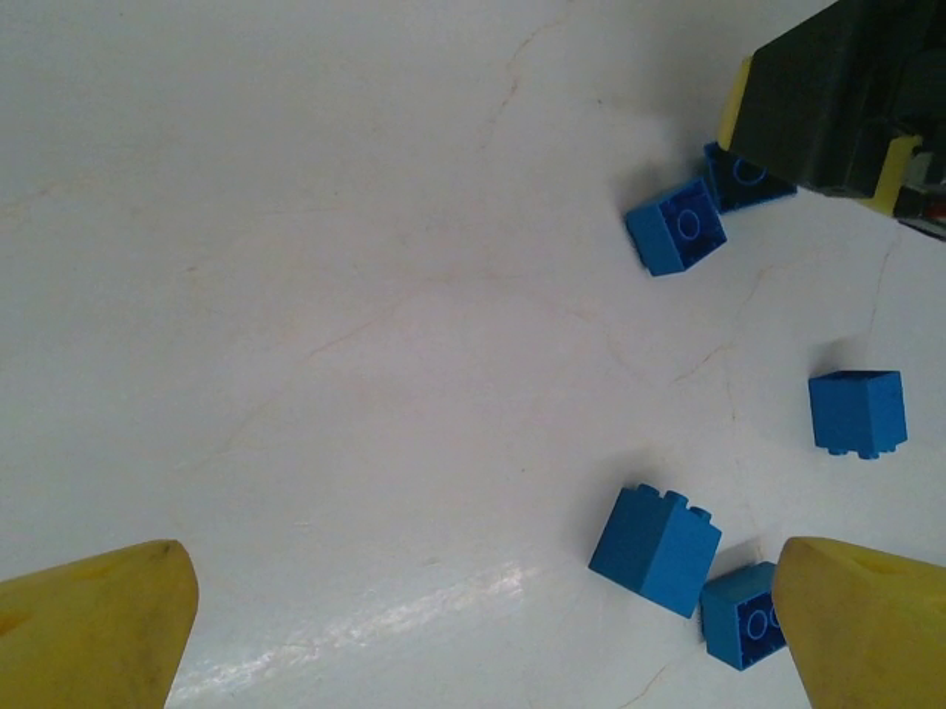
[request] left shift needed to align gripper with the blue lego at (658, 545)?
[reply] Nope
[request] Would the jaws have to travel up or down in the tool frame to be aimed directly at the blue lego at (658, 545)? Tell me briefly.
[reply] Shift down.
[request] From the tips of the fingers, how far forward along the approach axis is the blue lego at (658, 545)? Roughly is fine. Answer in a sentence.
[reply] Ignoring sideways offset, the blue lego at (658, 545) is ahead of the fingertips along the tool axis by 4 in.
